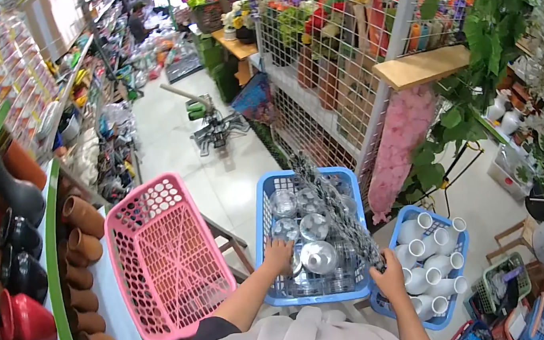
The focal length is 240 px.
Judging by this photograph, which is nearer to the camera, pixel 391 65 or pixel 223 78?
pixel 391 65

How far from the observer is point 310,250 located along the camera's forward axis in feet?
2.326

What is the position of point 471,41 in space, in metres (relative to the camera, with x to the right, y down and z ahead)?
(0.434, -0.308, 0.356)

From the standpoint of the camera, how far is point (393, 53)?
47.4 cm

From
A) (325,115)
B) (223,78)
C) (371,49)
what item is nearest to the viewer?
(371,49)

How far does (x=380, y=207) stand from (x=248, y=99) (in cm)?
91.0

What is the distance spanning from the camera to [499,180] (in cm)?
139.7

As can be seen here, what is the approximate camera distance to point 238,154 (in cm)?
189.6

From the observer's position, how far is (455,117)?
0.495 meters

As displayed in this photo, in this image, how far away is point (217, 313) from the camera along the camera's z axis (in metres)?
0.365

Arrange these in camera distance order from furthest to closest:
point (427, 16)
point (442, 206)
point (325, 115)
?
point (442, 206)
point (325, 115)
point (427, 16)

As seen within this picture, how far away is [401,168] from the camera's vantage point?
2.347 feet

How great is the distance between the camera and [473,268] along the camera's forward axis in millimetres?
1141

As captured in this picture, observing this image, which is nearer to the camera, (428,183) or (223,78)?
(428,183)

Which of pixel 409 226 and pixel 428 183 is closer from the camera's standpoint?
pixel 409 226

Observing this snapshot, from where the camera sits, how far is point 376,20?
515mm

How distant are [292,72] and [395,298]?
1.014 m

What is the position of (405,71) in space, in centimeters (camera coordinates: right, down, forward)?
(29.1, -23.1, 45.7)

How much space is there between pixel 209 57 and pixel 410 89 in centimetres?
239.0

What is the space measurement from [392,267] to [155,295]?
0.688m

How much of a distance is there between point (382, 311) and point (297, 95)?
99.8cm

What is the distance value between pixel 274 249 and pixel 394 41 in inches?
24.02

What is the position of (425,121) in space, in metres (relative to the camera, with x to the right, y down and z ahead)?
(0.439, -0.148, 0.596)
